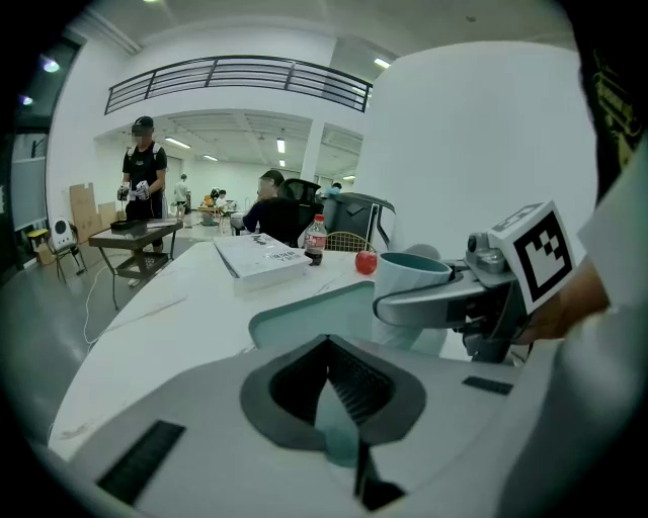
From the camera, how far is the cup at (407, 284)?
0.127 m
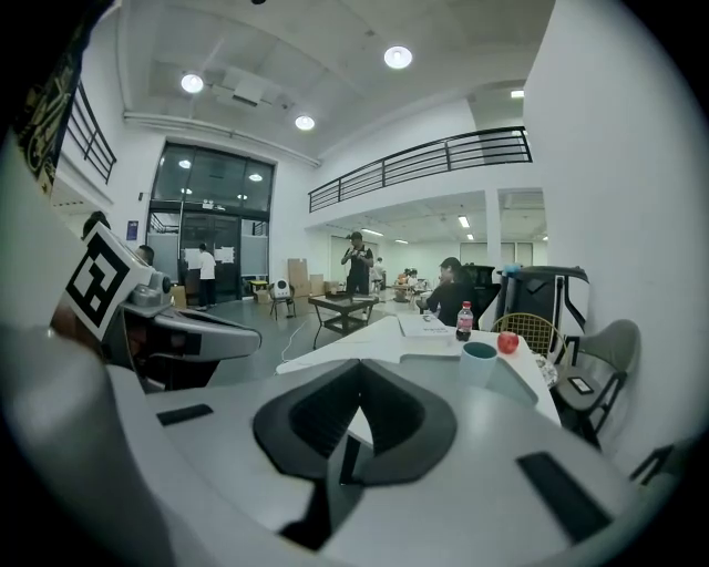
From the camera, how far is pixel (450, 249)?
5.211 m
